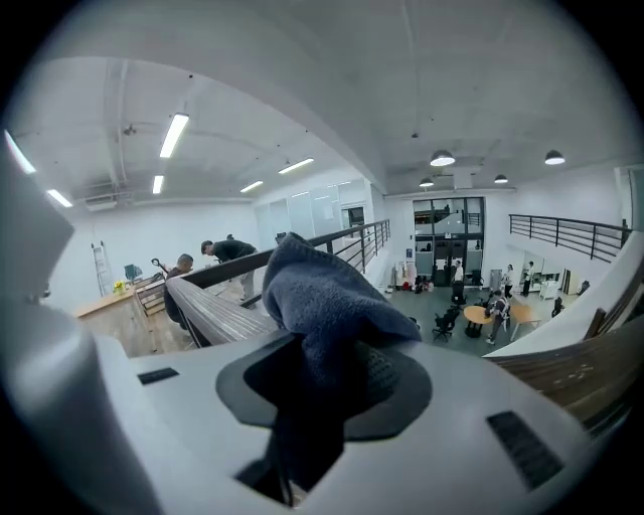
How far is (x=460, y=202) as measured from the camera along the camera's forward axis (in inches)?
235.23

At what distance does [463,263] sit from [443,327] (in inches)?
185.29

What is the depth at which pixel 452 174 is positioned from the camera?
4.547 metres

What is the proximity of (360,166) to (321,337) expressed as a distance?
3544 millimetres

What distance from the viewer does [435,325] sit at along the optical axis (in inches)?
180.76

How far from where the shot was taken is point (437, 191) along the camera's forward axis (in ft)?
19.769

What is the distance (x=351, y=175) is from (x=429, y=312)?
6.269 metres

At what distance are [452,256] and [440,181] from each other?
13.005 ft

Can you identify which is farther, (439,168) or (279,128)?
(439,168)

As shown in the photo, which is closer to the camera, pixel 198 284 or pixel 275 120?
pixel 198 284

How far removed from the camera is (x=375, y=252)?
4242 millimetres

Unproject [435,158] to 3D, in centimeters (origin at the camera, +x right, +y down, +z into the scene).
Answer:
(241.1, -205.6, 250.1)

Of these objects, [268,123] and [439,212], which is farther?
[439,212]

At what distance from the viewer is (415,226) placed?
735.2 cm

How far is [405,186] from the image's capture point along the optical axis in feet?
21.203

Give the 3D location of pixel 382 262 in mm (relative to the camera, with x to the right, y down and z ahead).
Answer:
(1516, 192, 3673)

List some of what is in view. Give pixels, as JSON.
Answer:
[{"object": "cloth", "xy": [323, 302]}, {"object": "handrail", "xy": [211, 314]}]

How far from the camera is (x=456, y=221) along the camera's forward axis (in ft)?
20.592
